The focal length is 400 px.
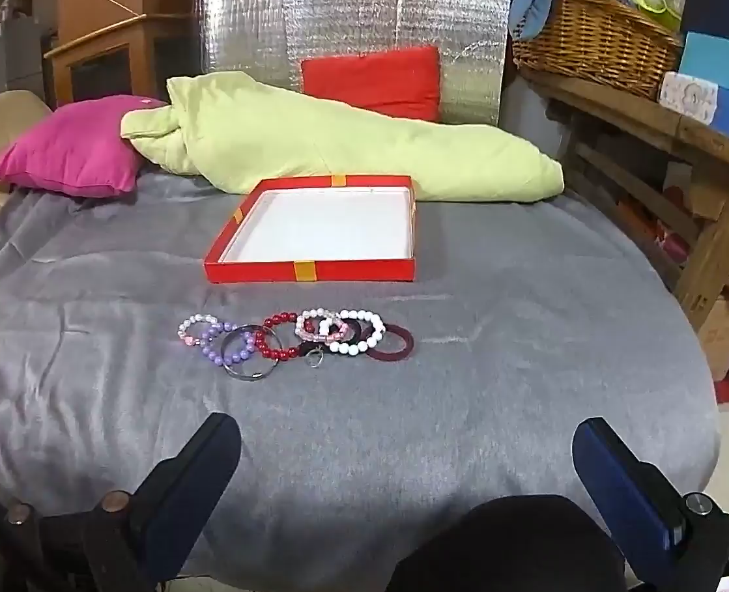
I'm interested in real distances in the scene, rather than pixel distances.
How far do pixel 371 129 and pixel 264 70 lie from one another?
697 millimetres

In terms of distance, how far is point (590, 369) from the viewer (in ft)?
1.191

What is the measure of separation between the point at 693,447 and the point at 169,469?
477 mm

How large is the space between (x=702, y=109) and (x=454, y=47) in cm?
75.6

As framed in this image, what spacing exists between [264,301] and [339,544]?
0.274 metres

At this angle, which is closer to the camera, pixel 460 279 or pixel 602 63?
pixel 460 279

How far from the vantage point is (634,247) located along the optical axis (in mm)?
572

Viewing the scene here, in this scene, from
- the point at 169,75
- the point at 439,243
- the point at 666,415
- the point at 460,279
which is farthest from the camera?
the point at 169,75

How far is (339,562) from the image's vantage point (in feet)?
0.943

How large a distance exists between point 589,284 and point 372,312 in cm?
29.4

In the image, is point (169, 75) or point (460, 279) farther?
point (169, 75)

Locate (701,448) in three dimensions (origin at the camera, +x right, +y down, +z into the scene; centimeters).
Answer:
(37.2, 17.3, 30.5)

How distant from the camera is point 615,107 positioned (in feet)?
1.773

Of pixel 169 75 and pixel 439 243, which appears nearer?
pixel 439 243

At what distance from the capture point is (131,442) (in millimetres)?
314

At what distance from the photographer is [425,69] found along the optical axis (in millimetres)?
1033

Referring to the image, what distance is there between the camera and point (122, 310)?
1.444 ft

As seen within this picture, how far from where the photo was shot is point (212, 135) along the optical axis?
0.658 m

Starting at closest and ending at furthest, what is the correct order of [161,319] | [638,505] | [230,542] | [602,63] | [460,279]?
[638,505]
[230,542]
[161,319]
[460,279]
[602,63]

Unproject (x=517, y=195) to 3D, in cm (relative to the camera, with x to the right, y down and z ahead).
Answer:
(26.6, -17.9, 65.2)

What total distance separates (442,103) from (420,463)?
1.118 meters

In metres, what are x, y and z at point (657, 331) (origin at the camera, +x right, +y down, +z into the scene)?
(0.368, 0.044, 0.407)

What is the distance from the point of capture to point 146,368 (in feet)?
1.214
